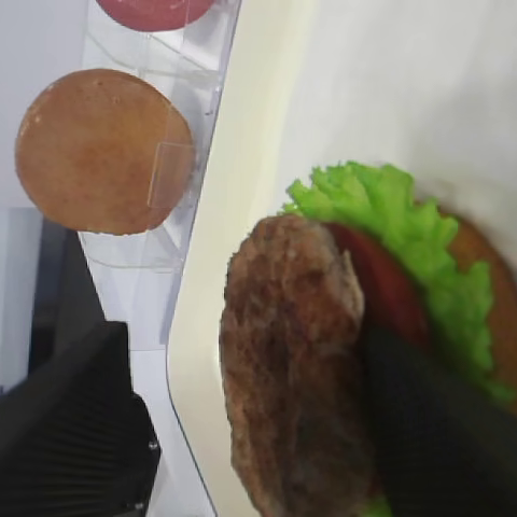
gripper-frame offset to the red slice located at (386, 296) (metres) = right 0.03 / up 0.01 / forward 0.01
